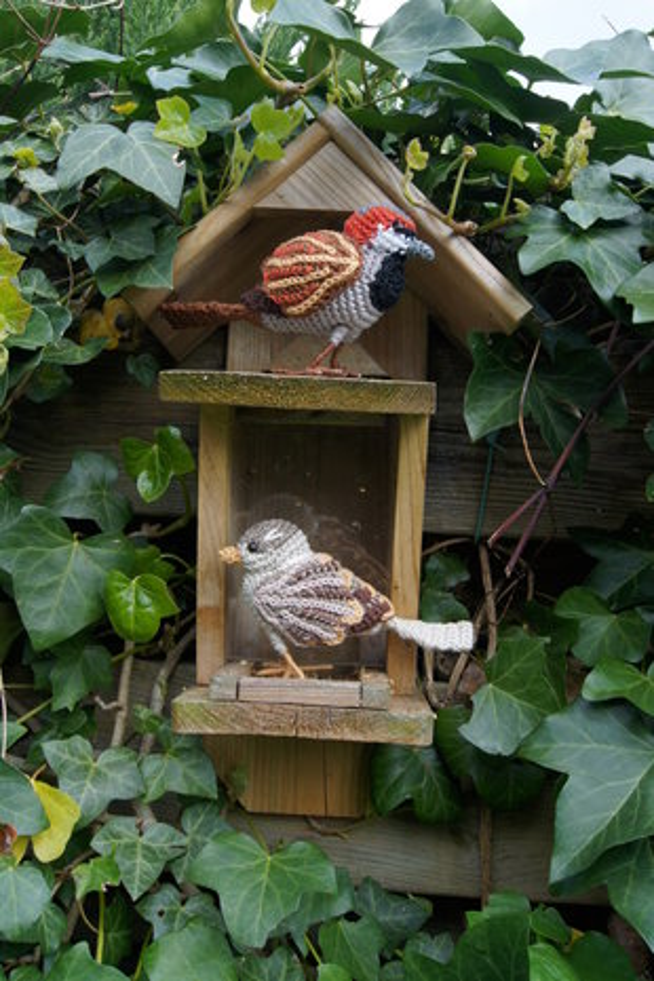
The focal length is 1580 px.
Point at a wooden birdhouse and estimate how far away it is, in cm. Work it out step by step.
Position in the image: (315, 477)
Edge pixels: (296, 813), (334, 110)
Size in the image = sqrt((334 - 296)**2 + (813 - 110)**2) = 704 px
Physical size ~ 41.3 cm
Distance from the camera = focal length * physical size / size in the image = 1580 * 41.3 / 704 = 92.7 cm
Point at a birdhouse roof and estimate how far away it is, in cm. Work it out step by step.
Position in the image: (323, 201)
Edge pixels: (193, 231), (505, 277)
Size in the image = sqrt((505 - 193)**2 + (277 - 231)**2) = 315 px
Physical size ~ 18.3 cm
Distance from the camera = focal length * physical size / size in the image = 1580 * 18.3 / 315 = 91.8 cm
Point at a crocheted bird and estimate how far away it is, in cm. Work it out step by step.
Position in the image: (323, 283)
Edge pixels: (174, 325), (429, 245)
Size in the image = sqrt((429 - 174)**2 + (325 - 245)**2) = 267 px
Physical size ~ 14.8 cm
Distance from the camera = focal length * physical size / size in the image = 1580 * 14.8 / 267 = 87.6 cm
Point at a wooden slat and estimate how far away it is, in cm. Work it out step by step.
Position in the image: (408, 545)
Edge pixels: (399, 693), (412, 416)
Size in the image = sqrt((412 - 399)**2 + (693 - 416)**2) = 277 px
Physical size ~ 15.7 cm
Distance from the camera = focal length * physical size / size in the image = 1580 * 15.7 / 277 = 89.6 cm
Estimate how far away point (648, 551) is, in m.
0.94
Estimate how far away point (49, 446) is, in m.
1.01
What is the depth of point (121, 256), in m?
0.91
